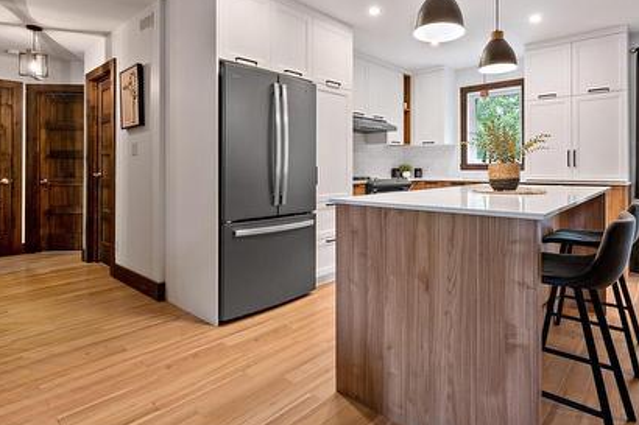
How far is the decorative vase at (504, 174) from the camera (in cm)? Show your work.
Edges: (488, 176), (520, 176)
True size ≈ 20.4 cm
Size in the image = 520 - 488 = 32 px
Focal length ≈ 400 px
Depth = focal length · true size / size in the image = 400 · 20.4 / 32 = 255.0 cm
